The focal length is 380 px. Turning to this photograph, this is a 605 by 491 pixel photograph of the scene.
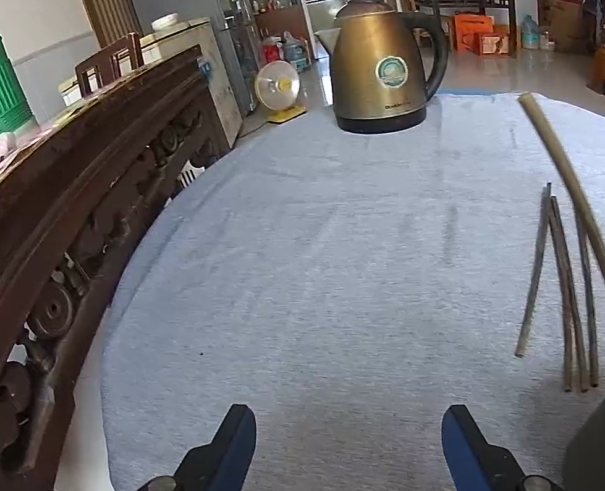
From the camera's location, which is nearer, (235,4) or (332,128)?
(332,128)

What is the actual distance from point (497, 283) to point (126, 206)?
1.598 ft

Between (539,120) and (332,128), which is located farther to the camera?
(332,128)

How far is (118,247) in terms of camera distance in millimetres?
482

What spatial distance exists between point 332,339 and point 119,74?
1.331 metres

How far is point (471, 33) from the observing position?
3.392 metres

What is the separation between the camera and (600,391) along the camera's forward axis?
192 millimetres

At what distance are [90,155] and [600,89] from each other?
11.465ft

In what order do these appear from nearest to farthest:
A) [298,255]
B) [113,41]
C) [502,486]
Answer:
[502,486] → [298,255] → [113,41]

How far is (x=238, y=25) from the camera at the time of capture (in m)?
2.824

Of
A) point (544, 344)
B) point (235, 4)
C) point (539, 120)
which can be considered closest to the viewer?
point (539, 120)

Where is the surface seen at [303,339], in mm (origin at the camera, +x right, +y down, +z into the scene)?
(1, 76, 302)

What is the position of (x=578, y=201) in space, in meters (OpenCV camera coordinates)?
(0.088, -0.019, 0.100)

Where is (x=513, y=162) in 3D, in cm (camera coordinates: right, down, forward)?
(27.4, -12.2, 44.2)

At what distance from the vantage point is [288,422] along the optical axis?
24.6cm

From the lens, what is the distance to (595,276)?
269 mm

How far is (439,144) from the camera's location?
516 mm

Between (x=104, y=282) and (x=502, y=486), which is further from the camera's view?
(x=104, y=282)

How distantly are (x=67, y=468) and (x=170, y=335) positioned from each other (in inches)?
7.34

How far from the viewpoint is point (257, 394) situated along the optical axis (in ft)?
0.890

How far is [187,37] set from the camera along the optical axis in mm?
1772

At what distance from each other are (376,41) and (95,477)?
648 mm

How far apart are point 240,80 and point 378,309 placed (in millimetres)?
2796
